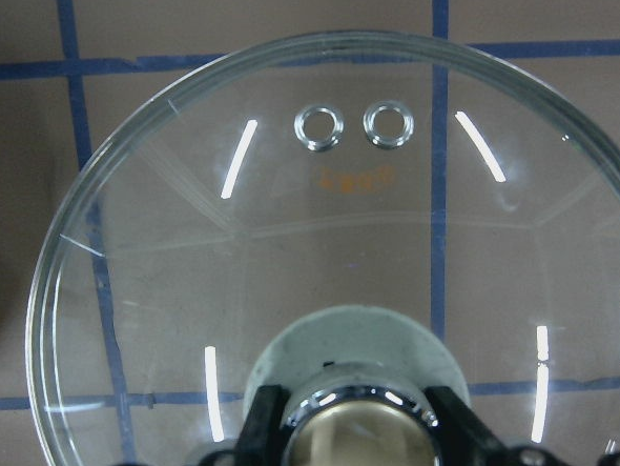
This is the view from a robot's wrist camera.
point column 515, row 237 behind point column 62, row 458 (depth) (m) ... 0.145
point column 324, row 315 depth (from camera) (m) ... 0.165
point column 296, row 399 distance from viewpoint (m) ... 0.141
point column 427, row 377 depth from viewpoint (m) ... 0.152
